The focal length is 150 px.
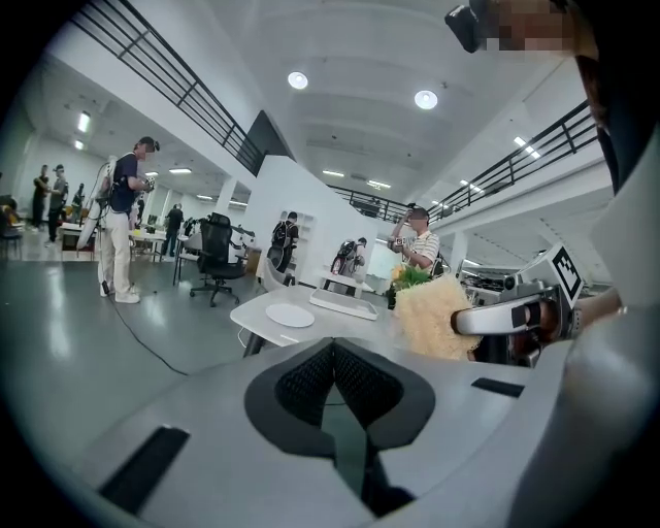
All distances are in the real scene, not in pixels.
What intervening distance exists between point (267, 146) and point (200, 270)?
462.0 centimetres

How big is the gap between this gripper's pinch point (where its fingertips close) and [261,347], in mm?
443

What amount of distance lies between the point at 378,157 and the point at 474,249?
4.693m

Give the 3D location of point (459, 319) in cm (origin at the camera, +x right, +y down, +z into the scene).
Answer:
(12.4, 5.5, 12.0)

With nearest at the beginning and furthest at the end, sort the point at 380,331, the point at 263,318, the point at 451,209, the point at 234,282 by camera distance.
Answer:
the point at 263,318, the point at 380,331, the point at 234,282, the point at 451,209

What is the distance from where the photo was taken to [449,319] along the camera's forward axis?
0.129 m

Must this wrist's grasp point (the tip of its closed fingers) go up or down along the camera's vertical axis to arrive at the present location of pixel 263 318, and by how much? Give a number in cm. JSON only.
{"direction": "down", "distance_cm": 10.5}

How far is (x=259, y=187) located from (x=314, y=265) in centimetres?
279.3

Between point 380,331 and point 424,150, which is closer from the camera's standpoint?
point 380,331

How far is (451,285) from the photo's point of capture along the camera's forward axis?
14.3 centimetres

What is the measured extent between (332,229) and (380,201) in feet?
8.758

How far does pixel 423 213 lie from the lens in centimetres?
131.2

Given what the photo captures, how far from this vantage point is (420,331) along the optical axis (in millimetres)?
139

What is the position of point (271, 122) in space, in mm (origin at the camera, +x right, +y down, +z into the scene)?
(-1847, -4416, 3731)

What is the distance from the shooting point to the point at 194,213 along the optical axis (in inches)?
137.70

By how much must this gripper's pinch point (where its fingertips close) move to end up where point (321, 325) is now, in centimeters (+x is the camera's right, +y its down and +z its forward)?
(-3.7, 14.6, 35.9)

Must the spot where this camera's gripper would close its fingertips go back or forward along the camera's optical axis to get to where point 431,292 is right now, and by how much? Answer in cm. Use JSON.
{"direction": "forward", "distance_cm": 3.9}

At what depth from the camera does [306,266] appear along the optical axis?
375.2 cm

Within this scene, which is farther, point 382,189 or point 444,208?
point 382,189

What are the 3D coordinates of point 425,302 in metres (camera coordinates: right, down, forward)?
(0.100, 0.043, 0.147)

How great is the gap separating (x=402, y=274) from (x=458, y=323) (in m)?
0.662

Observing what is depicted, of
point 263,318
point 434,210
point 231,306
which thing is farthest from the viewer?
point 434,210

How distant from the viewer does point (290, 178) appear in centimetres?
394.0

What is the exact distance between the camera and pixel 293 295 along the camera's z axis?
681 millimetres

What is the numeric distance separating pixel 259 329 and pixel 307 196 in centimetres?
401.0

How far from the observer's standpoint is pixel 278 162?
4042 millimetres

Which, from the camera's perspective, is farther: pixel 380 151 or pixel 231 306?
pixel 380 151
